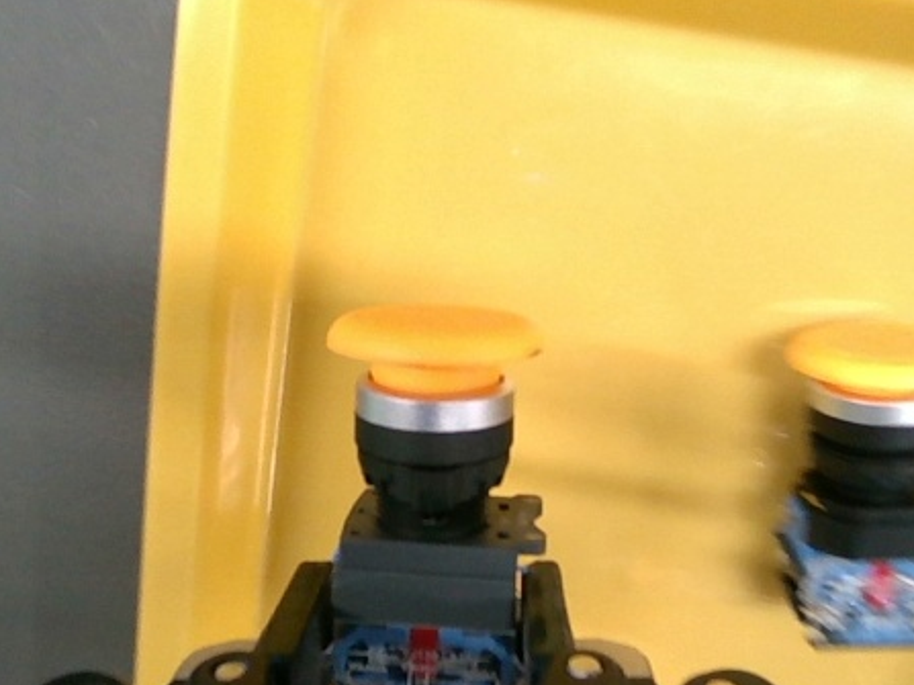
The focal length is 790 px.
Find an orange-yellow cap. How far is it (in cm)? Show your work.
Position in the image: (426, 350)
Edges: (336, 351), (536, 351)
Size in pixels = 536 - 336 = 200 px
True size ≈ 3.7 cm
Depth = focal length * true size / size in pixels = 790 * 3.7 / 200 = 14.6 cm
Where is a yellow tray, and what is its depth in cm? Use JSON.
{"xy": [671, 119], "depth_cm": 19.6}
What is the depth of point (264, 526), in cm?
23.1
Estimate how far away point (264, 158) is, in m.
0.193
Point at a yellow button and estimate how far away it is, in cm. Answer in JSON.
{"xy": [861, 356], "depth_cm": 18.2}
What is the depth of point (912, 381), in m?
0.172
